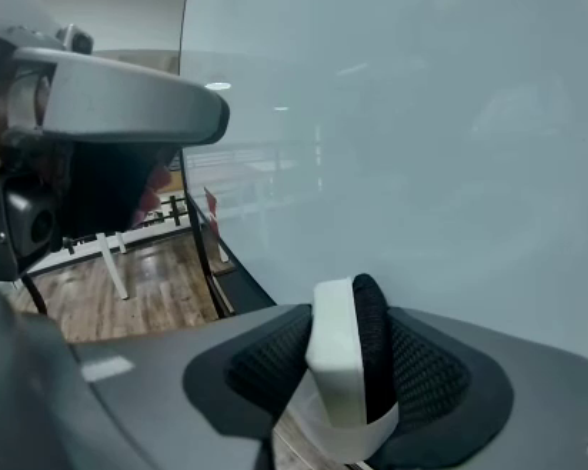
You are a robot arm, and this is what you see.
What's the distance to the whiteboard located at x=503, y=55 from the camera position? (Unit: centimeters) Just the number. 3.5
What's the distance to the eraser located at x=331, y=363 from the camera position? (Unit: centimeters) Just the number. 9.3
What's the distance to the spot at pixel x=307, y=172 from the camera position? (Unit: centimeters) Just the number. 15.3
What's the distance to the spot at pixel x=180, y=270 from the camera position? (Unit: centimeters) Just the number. 204.4
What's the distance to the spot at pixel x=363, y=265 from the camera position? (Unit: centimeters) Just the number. 13.1
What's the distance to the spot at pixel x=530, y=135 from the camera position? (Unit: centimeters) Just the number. 3.8
